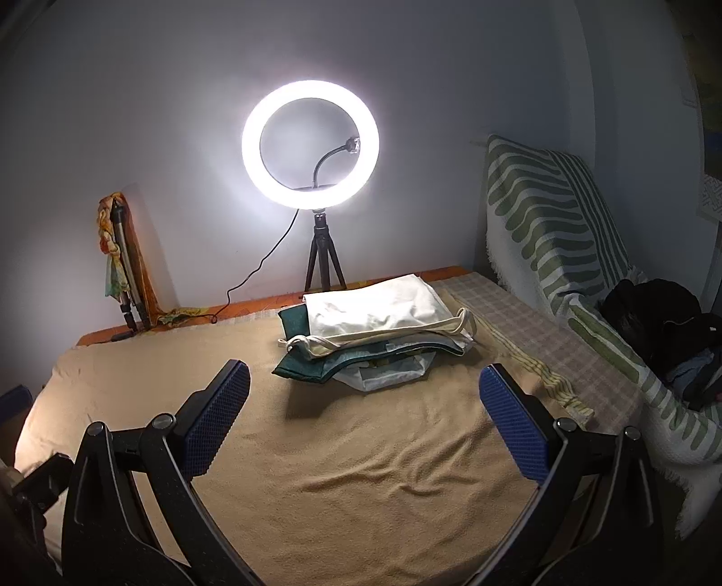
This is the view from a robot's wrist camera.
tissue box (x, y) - no tissue box in view
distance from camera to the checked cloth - 47.6 centimetres
